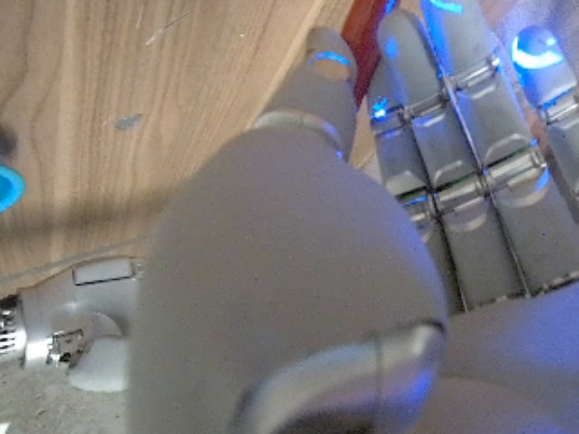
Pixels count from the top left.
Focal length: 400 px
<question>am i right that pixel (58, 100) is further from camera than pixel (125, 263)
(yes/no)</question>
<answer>No.</answer>
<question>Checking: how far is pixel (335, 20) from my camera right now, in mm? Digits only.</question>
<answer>376</answer>
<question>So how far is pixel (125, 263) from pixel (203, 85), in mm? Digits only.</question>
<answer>172</answer>
